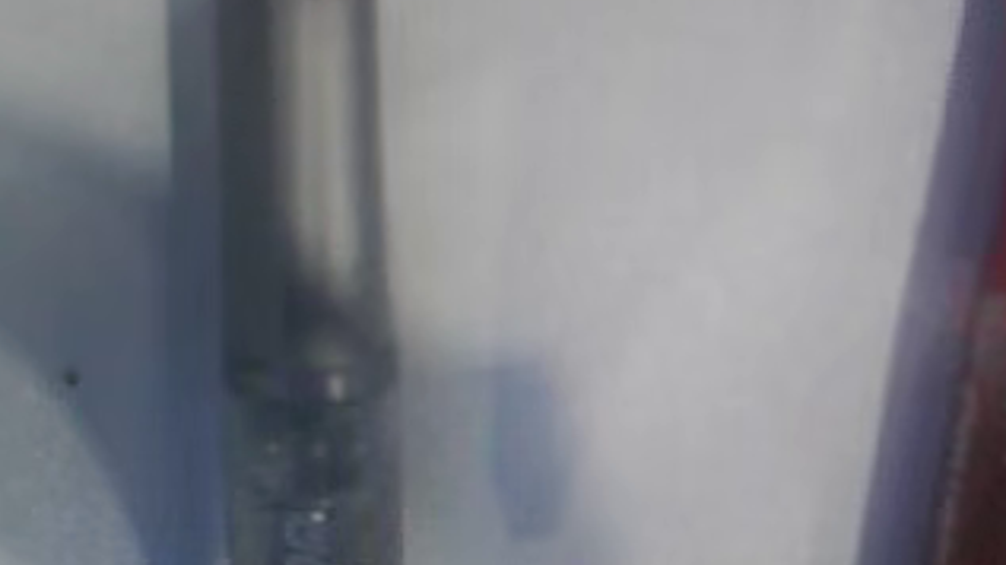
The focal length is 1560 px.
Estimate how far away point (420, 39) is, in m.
0.125
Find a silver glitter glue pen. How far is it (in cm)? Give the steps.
Location: (312, 452)
Edges: (228, 546), (396, 540)
Apparent size = √((396 − 228)² + (546 − 540)²) = 168 px
True size ≈ 1.4 cm
Distance from the camera = focal length × true size / apparent size = 1560 × 1.4 / 168 = 13.0 cm
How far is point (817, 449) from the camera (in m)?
0.140
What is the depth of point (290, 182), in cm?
11.9
